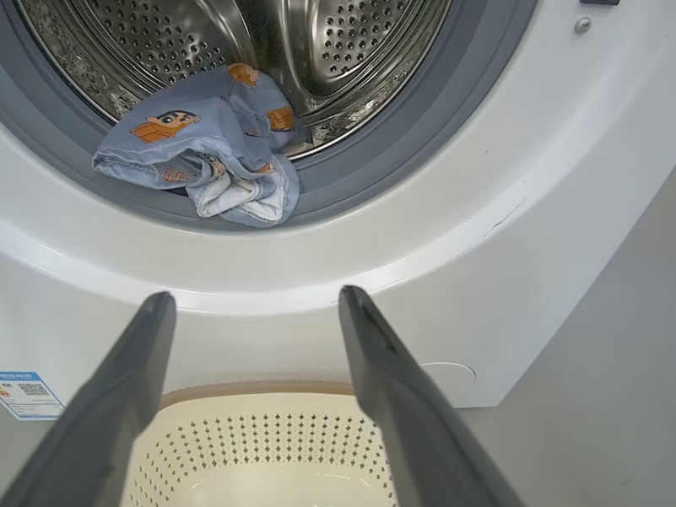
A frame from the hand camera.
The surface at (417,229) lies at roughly 31.3 cm from the camera.
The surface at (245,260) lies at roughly 31.5 cm from the camera.
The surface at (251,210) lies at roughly 26.6 cm from the camera.
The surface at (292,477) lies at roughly 44.8 cm from the camera.
